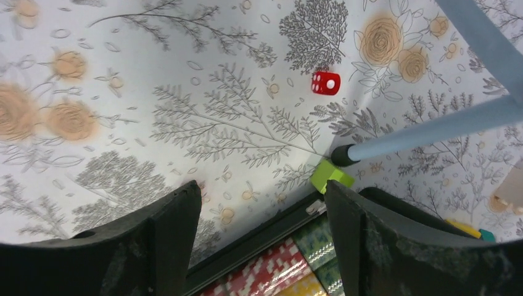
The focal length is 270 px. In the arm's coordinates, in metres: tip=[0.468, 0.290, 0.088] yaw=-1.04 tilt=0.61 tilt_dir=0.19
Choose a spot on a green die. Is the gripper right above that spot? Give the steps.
Green die: pixel (327, 172)
Spot straight below the gripper: (241, 143)
Error right in the image ≈ 0.073 m
Error up in the image ≈ -0.026 m
Image right, in the arm's axes = (cos(yaw), sin(yaw)) = (cos(-1.04), sin(-1.04)) = (0.506, -0.862)
Image up, in the arm's axes = (-sin(yaw), cos(yaw)) = (0.862, 0.506)
Move = error right * image right + error up * image up = 0.073 * (0.506, -0.862) + (-0.026) * (0.862, 0.506) = (0.015, -0.076) m
Target = tip + move = (0.468, 0.290) + (0.015, -0.076) = (0.483, 0.214) m
Distance to move = sqrt(0.015^2 + (-0.076)^2) = 0.077 m
Lined up (within 0.02 m)? 0.077 >= 0.02, so no
